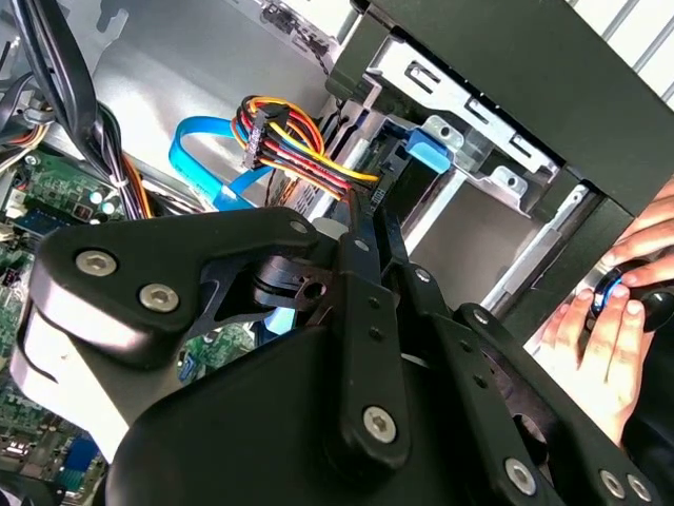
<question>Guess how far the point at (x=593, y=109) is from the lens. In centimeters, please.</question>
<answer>14.2cm</answer>
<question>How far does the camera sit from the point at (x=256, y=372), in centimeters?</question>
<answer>7.4cm</answer>
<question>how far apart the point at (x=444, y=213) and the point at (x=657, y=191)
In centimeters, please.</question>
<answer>12.8cm</answer>
